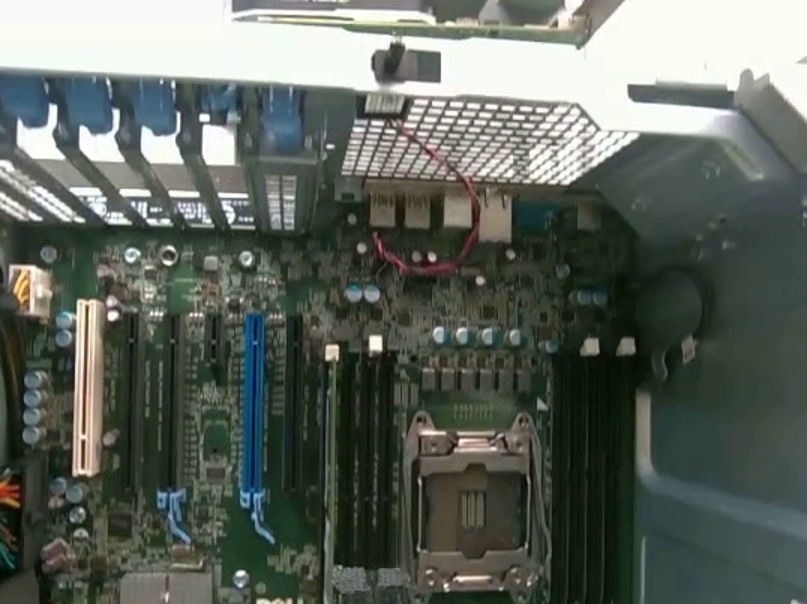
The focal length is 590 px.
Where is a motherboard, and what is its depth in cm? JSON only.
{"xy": [297, 420], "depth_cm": 30.4}
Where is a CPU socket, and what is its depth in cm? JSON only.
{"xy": [467, 478], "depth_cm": 31.4}
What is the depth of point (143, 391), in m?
0.302
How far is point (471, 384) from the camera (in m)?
0.313
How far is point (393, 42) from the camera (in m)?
0.161
